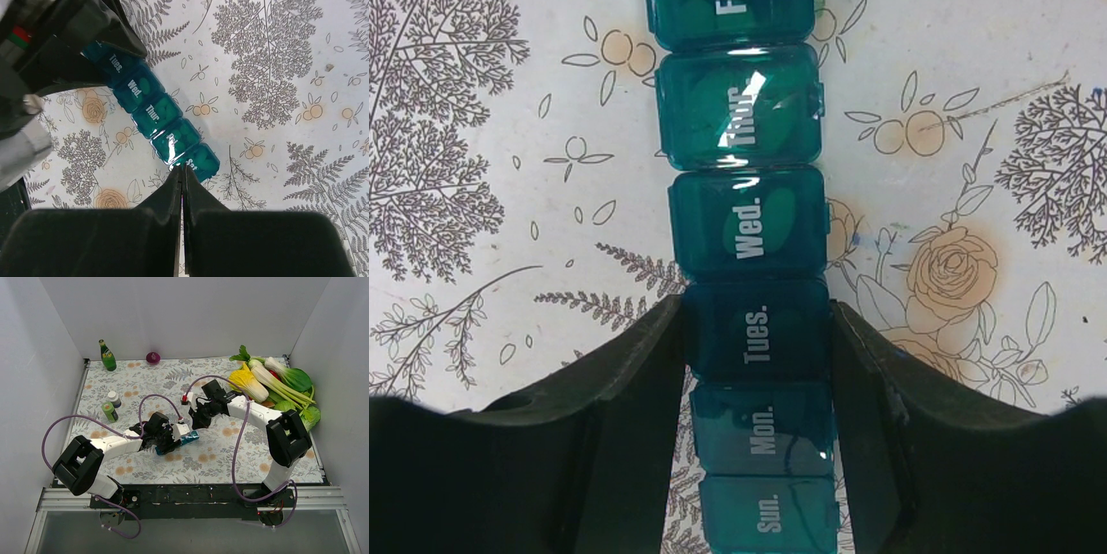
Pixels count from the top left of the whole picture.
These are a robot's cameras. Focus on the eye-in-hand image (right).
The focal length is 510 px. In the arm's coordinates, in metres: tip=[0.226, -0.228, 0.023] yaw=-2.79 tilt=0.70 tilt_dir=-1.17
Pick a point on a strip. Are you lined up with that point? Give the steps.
Strip: pixel (746, 130)
Where the gripper would land if it went straight down: (758, 311)
Gap right in the image ≈ -0.002 m
Gap up in the image ≈ 0.052 m
Image right, in the arm's axes = (cos(yaw), sin(yaw)) = (cos(-2.79), sin(-2.79)) = (-0.939, -0.344)
Image up, in the arm's axes = (-sin(yaw), cos(yaw)) = (0.344, -0.939)
Move = gap right * image right + gap up * image up = -0.002 * (-0.939, -0.344) + 0.052 * (0.344, -0.939) = (0.020, -0.048) m
Goal = tip + move = (0.226, -0.228) + (0.020, -0.048) = (0.246, -0.276) m
Length of the move = sqrt(0.020^2 + (-0.048)^2) = 0.052 m
Lined up (within 0.02 m)? 0.052 >= 0.02, so no
